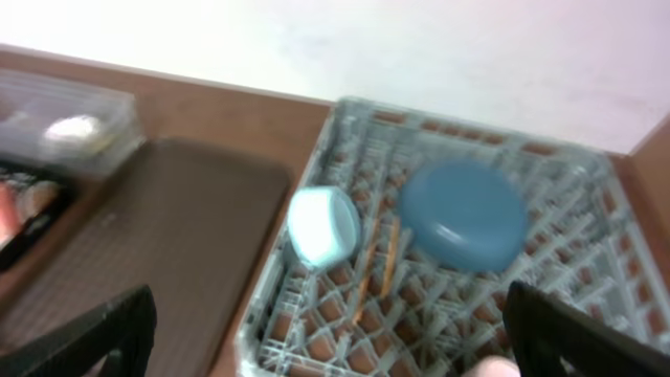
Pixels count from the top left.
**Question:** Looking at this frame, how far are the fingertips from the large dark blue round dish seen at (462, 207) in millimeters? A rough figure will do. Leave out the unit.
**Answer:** 431

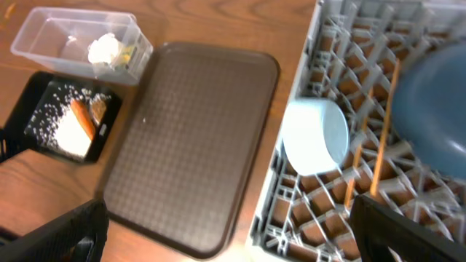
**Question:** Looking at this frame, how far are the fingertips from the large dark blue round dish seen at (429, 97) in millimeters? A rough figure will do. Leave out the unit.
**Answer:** 348

